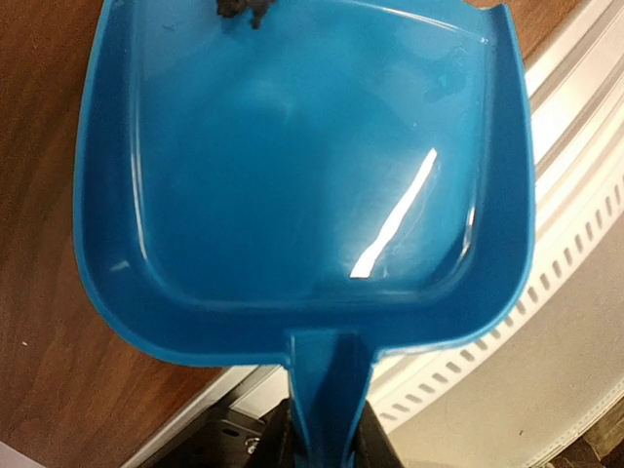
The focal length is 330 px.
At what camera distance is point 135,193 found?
7.6 cm

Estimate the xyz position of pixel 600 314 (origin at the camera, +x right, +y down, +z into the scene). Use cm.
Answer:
(22.9, 5.8, 19.7)

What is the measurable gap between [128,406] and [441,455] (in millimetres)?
261

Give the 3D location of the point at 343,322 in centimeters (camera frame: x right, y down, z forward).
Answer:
(0.6, 2.0, 8.2)

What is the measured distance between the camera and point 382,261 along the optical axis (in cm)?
9.1

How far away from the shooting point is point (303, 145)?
83 millimetres

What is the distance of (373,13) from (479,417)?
278 millimetres

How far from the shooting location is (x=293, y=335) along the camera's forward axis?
76 mm

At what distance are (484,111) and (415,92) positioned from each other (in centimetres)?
2.4

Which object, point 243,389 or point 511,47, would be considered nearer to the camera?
point 511,47

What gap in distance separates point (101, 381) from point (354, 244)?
0.173m

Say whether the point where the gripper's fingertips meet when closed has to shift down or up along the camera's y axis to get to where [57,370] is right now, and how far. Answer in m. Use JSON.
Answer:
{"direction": "down", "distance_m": 0.024}

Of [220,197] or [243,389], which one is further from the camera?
[243,389]

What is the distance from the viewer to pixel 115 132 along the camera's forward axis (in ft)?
0.224

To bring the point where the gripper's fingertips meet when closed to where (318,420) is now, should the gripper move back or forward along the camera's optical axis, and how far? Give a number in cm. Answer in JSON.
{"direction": "back", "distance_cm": 1.9}

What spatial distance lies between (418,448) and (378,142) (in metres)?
0.252

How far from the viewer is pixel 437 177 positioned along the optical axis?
0.090 meters

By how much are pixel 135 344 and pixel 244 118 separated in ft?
0.201

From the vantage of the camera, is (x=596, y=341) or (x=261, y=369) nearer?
(x=261, y=369)

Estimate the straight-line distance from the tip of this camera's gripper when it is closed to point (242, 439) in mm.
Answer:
127

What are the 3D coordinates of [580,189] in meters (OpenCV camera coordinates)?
(0.145, -0.030, 0.142)

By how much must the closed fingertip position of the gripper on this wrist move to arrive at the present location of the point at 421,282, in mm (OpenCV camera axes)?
(29, -42, 1)

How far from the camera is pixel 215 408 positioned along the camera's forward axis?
16.9cm

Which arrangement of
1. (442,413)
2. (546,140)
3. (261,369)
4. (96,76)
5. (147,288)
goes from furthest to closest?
(442,413)
(261,369)
(546,140)
(147,288)
(96,76)

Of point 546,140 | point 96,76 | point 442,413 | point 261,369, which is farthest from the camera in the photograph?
point 442,413

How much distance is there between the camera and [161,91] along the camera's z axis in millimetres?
75

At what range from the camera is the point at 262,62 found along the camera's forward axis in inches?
3.09
